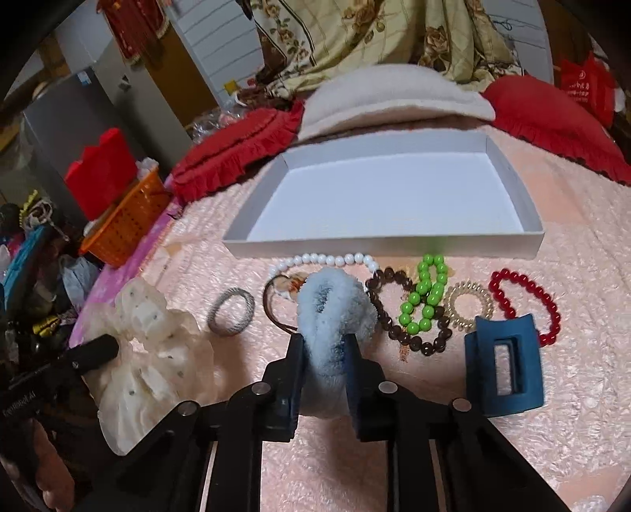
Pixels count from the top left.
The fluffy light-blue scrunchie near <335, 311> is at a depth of 116 millimeters.
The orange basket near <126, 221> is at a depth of 465 millimeters.
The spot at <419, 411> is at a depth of 65 millimeters.
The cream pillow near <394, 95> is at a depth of 320 millimeters.
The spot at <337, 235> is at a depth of 252 millimeters.
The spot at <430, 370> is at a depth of 146 millimeters.
